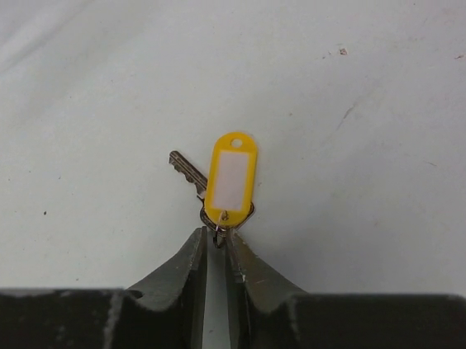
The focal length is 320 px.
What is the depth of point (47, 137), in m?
0.18
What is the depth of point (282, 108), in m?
0.17
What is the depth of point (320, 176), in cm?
15.7
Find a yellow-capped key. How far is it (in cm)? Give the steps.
Location: (233, 162)
Opposite edges: (224, 227), (236, 132)
Size in the image = sqrt((236 - 224)^2 + (227 - 132)^2) = 96 px
True size: about 5.0 cm
Distance from the camera = focal length * true size / size in the image = 320 * 5.0 / 96 = 16.7 cm
